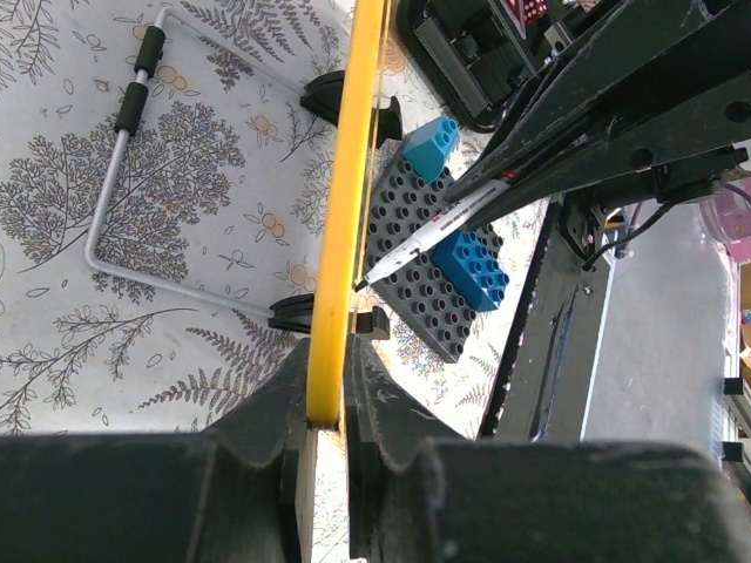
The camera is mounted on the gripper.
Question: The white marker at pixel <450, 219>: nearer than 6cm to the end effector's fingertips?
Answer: no

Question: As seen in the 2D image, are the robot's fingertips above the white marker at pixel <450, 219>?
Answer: no

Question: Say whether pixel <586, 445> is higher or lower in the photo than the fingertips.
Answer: lower

